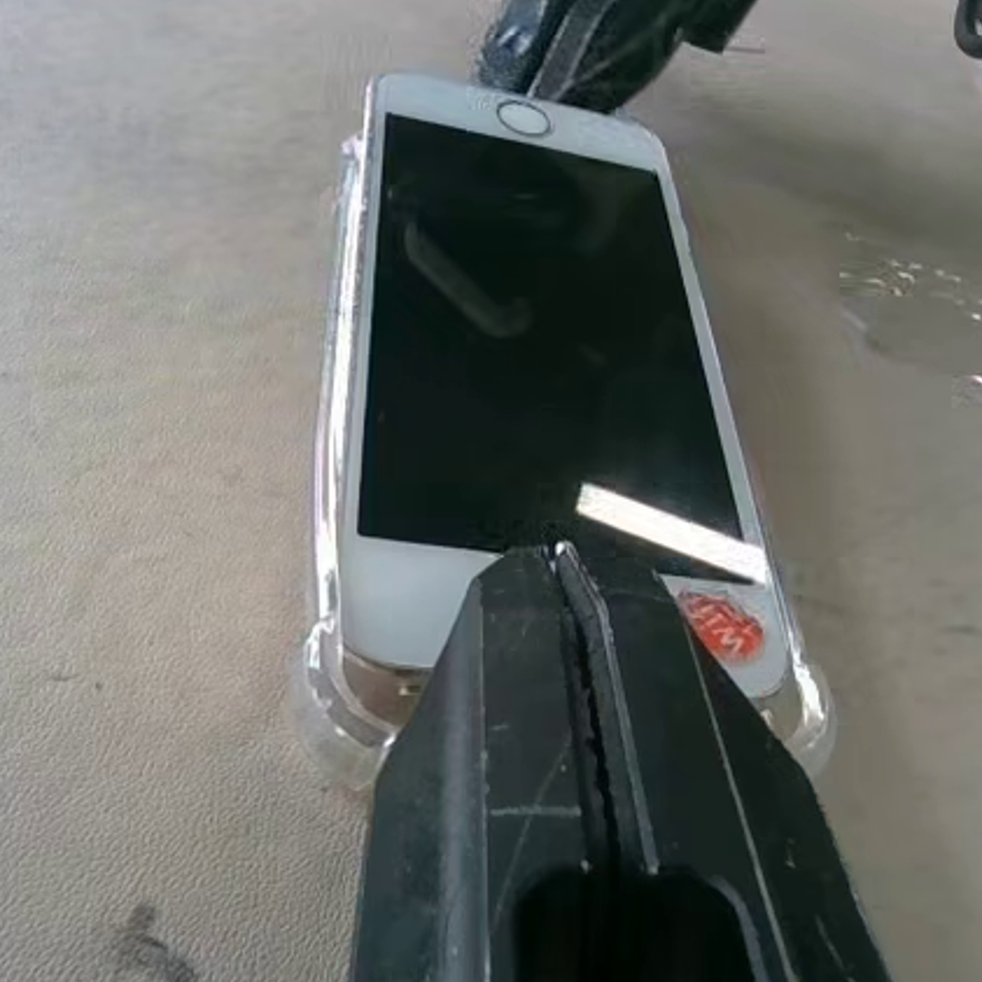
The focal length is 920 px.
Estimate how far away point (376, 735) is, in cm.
10.1
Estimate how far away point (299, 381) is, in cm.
13.9
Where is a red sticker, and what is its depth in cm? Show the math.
Location: (733, 635)
Endpoints: (692, 593), (756, 657)
Span in pixels = sqrt((756 - 692)^2 + (657 - 593)^2) = 91 px
Real span ≈ 1.1 cm
Depth = focal length * real span / span in pixels = 920 * 1.1 / 91 = 11.1 cm
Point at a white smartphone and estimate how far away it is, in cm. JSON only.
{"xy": [525, 416], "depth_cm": 12.7}
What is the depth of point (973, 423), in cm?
17.2
